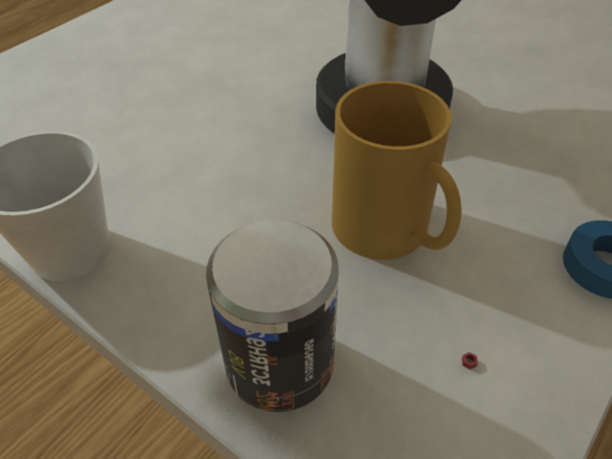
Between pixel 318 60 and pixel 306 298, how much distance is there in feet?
1.423

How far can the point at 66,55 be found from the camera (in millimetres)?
683

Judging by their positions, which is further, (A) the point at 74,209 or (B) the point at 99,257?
(B) the point at 99,257

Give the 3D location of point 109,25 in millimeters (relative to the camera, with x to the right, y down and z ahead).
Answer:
(-246, -256, 730)

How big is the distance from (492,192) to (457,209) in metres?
0.142

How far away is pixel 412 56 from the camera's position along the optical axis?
521 millimetres

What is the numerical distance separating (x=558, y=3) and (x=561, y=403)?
584mm

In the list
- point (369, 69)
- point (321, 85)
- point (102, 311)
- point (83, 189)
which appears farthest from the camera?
point (321, 85)

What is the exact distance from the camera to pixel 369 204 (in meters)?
0.426

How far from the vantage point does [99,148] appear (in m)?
0.565

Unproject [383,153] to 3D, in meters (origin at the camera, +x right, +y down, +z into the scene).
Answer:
(0.052, -0.051, 0.388)

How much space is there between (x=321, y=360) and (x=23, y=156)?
278mm

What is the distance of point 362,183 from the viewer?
16.33 inches

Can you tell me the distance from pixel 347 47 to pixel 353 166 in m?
0.183

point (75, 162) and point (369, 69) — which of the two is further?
point (369, 69)

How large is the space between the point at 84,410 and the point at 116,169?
80.7 cm

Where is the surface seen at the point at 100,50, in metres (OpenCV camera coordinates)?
(-0.243, -0.211, 0.689)

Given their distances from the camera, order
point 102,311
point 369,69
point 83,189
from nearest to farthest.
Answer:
point 83,189, point 102,311, point 369,69

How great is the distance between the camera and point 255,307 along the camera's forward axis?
302 millimetres

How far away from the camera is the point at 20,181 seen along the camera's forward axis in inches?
17.72

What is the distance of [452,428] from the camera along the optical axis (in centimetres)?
37.1

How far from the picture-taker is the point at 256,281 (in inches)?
12.36
